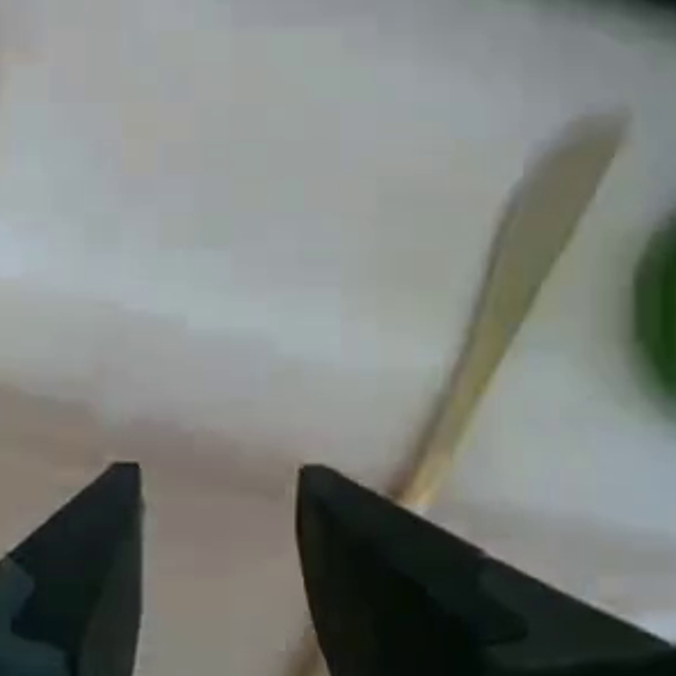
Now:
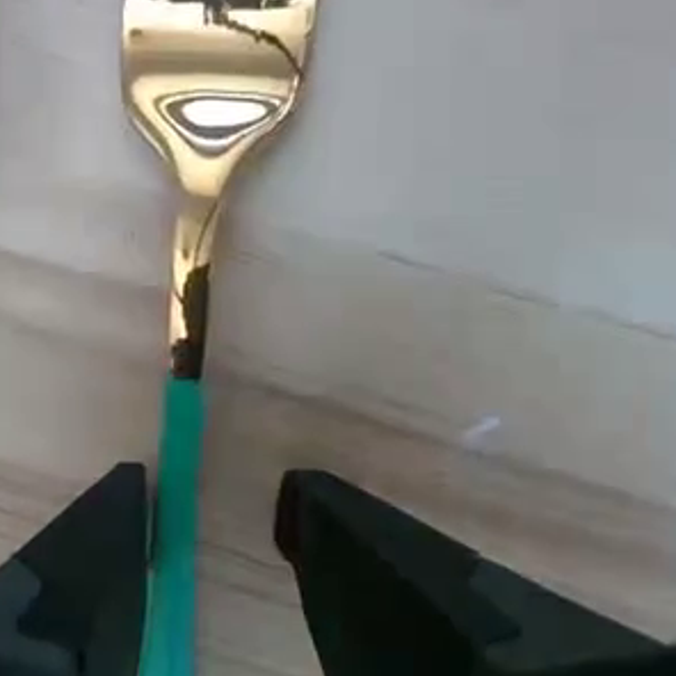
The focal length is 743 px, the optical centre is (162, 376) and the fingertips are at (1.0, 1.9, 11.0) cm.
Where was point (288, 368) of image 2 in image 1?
out of view
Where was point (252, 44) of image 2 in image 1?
out of view
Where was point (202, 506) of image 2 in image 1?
out of view
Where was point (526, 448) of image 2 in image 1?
[167, 416]
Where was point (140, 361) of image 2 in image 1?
out of view
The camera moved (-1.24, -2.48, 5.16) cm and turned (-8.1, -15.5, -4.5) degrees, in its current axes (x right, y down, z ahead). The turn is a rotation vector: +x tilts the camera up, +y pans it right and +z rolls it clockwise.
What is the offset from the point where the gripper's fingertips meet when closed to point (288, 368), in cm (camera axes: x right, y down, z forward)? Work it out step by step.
Same point in image 1: out of view, so can't triangulate
Depth ≈ 10.9 cm
Right of the camera = (x − centre x) × depth ÷ focal length = (288 − 162) × 10.9 ÷ 743 = 1.8 cm
Down from the camera = (y − centre y) × depth ÷ focal length = (368 − 376) × 10.9 ÷ 743 = -0.1 cm
Offset = (right, down, depth) − fingertips = (1.8, -0.1, 10.9) − (1.0, 1.9, 11.0) = (0.8, -2.0, -0.1) cm
Is that point where the fingertips would close? no
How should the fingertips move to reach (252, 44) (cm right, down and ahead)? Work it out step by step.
Same point in image 1: out of view, so can't triangulate
Depth ≈ 9.8 cm
Right of the camera = (x − centre x) × depth ÷ focal length = (252 − 162) × 9.8 ÷ 743 = 1.2 cm
Down from the camera = (y − centre y) × depth ÷ focal length = (44 − 376) × 9.8 ÷ 743 = -4.4 cm
Offset = (right, down, depth) − fingertips = (1.2, -4.4, 9.8) − (1.0, 1.9, 11.0) = (0.2, -6.3, -1.2) cm
Is that point where the fingertips would close? no
